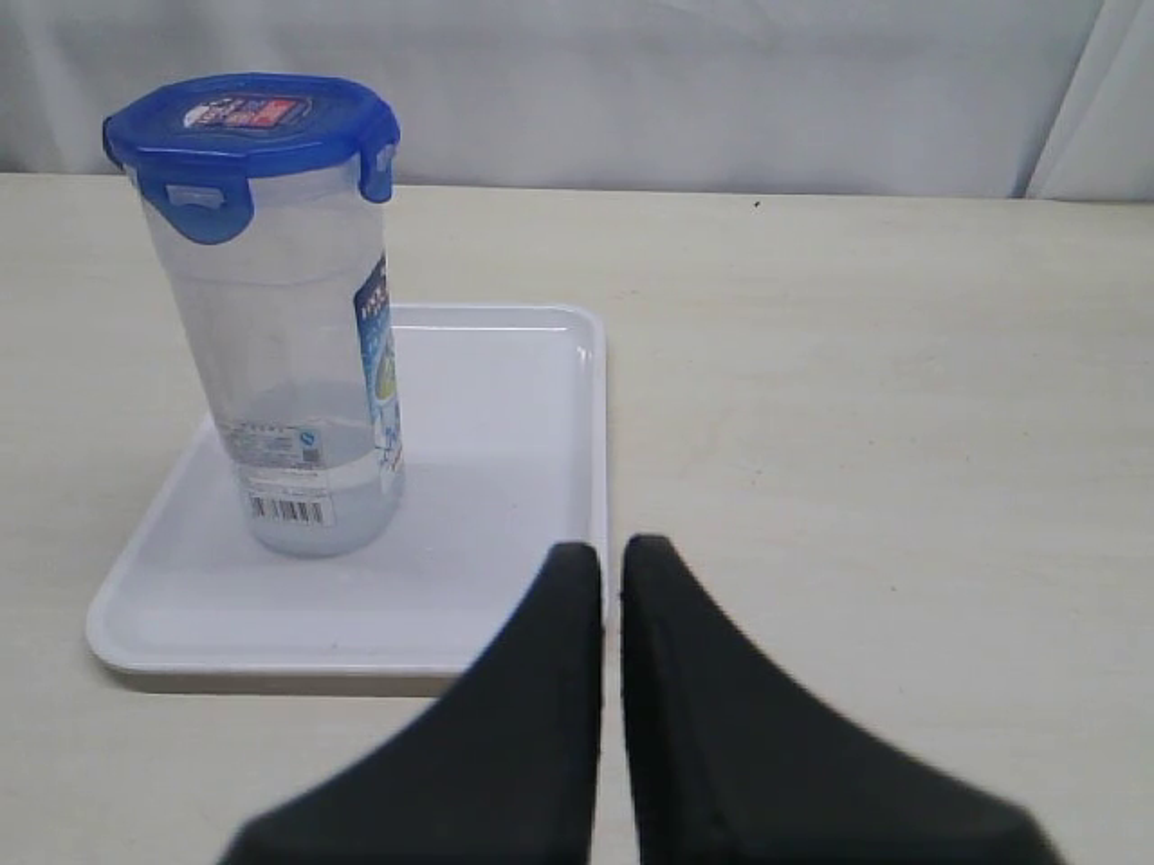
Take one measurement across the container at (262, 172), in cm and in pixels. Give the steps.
Physical size ≈ 18.7 cm
Opposite edges: (228, 76), (393, 513)
Size in the image = √((393 - 228)² + (513 - 76)²) = 467 px
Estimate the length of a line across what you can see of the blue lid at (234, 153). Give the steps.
Physical size ≈ 7.8 cm
Opposite edges: (138, 178), (392, 114)
Size in the image = √((392 - 138)² + (178 - 114)²) = 262 px
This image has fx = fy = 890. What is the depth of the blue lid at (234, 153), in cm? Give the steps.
Depth = focal length · physical size / size in the image = 890 · 7.8 / 262 = 26.5 cm
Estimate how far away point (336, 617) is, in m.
0.353
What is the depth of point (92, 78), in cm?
69.1
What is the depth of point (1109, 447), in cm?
44.7
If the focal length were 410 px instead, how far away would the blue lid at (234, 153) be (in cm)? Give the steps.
Depth = focal length · physical size / size in the image = 410 · 7.8 / 262 = 12.2 cm
